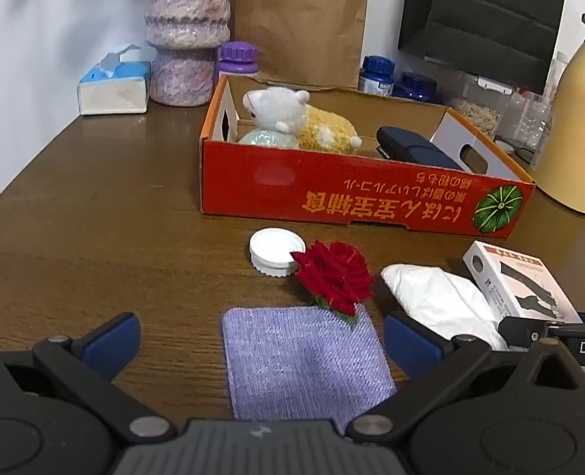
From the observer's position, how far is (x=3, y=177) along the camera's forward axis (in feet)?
2.237

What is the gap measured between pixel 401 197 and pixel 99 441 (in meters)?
0.305

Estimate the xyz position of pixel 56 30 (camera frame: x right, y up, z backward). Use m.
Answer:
(-0.422, 0.375, -0.516)

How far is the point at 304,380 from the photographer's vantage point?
200mm

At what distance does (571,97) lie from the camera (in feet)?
1.355

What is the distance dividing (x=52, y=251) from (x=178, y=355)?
0.458ft

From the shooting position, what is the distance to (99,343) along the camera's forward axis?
0.100m

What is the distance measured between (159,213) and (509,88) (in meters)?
0.573

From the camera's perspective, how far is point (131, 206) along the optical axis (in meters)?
0.316

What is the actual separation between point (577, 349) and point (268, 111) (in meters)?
0.312

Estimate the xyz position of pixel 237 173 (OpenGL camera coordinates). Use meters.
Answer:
(-0.043, 0.050, -0.293)

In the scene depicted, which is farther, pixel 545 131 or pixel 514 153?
pixel 514 153

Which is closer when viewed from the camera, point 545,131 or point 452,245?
point 452,245

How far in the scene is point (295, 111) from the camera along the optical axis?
0.347 m

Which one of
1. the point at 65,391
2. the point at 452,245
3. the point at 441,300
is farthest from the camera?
the point at 452,245

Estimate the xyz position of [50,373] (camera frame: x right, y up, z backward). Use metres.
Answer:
(-0.055, -0.032, -0.071)

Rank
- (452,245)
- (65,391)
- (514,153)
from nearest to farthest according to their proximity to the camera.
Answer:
(65,391) → (452,245) → (514,153)

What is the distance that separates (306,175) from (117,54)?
357 millimetres

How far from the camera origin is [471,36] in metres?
0.478

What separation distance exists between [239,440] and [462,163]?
0.471 metres

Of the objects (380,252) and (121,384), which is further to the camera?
(380,252)

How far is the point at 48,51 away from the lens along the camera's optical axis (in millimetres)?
536

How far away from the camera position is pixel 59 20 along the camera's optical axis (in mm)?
506
